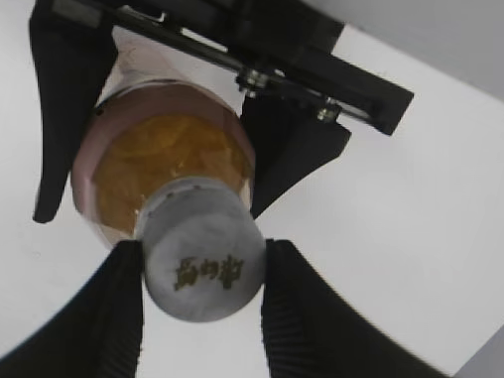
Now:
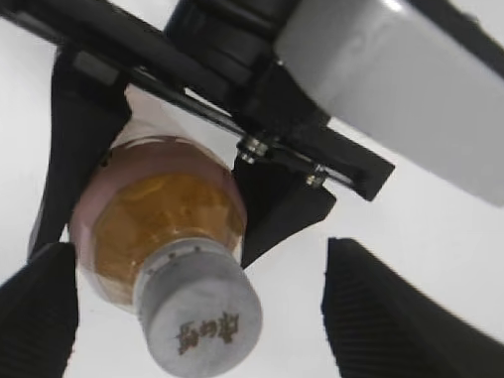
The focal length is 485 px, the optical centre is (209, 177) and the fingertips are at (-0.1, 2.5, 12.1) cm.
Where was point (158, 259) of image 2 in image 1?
[156, 199]
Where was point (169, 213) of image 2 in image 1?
[167, 155]
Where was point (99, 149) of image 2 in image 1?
[92, 96]
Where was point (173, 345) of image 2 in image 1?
[169, 279]
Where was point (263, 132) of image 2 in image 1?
[261, 61]
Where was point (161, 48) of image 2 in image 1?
out of view
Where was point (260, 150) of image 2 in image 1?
[260, 81]
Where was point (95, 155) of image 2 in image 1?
[88, 103]
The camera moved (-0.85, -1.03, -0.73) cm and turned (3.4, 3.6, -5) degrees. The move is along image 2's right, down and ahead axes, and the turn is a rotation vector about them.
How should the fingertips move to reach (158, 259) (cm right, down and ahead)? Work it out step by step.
In image 1: (156, 199)
Lens distortion: small
Without the rotation = (156, 199) rotated by (-3.4, -3.6, 5) degrees = (122, 222)
Parallax in y = 222 - 259 = -37 px
Pixels from centre = 222 - 177 = 45 px
Depth = (focal length * move down - pixels from centre * move ahead) / parallax = (485 * (-1.03) - 45 * (-0.73)) / (-37) = (-499.55 - (-32.85)) / (-37) = -466.7 / (-37) = 12.6 cm
Right of the camera = (x - centre x) * depth / focal length = (158 - 209) * 12.6 / 485 = -1.3 cm
Down from the camera = (y - centre y) * depth / focal length = (259 - 177) * 12.6 / 485 = 2.1 cm
From the fingertips = (right, down, depth) - fingertips = (-1.3, 2.1, 12.6) - (-0.1, 2.5, 12.1) = (-1.2, -0.4, 0.5) cm
Between the fingers? maybe
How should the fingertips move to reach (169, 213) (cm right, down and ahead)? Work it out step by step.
In image 1: (167, 155)
Lens distortion: small
Without the rotation = (167, 155) rotated by (-3.4, -3.6, 5) degrees = (137, 179)
Parallax in y = 179 - 213 = -34 px
Pixels from centre = 179 - 177 = 2 px
Depth = (focal length * move down - pixels from centre * move ahead) / parallax = (485 * (-1.03) - 2 * (-0.73)) / (-34) = (-499.55 - (-1.46)) / (-34) = -498.09 / (-34) = 14.6 cm
Right of the camera = (x - centre x) * depth / focal length = (169 - 209) * 14.6 / 485 = -1.2 cm
Down from the camera = (y - centre y) * depth / focal length = (213 - 177) * 14.6 / 485 = 1.1 cm
From the fingertips = (right, down, depth) - fingertips = (-1.2, 1.1, 14.6) - (-0.1, 2.5, 12.1) = (-1.1, -1.4, 2.5) cm
Between the fingers? no
